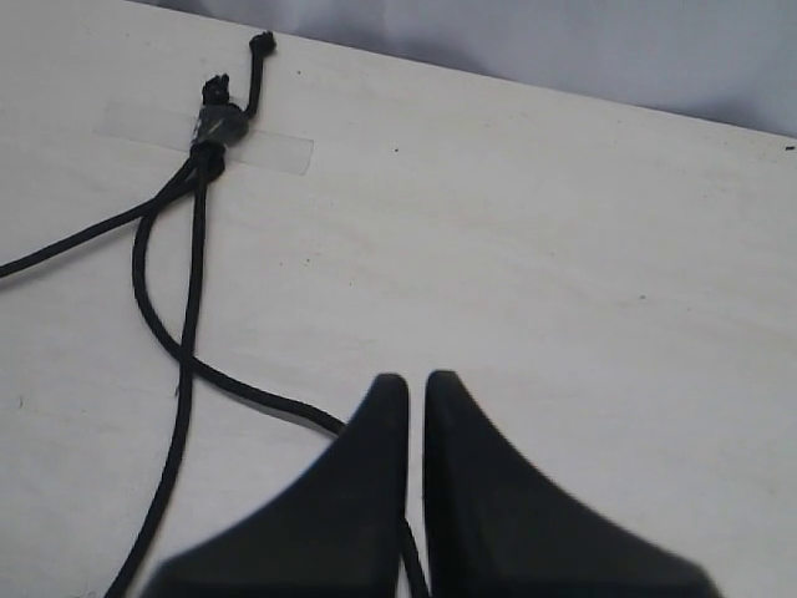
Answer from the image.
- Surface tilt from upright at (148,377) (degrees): 90
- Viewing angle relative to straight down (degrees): 30
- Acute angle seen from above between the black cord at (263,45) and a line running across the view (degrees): 87
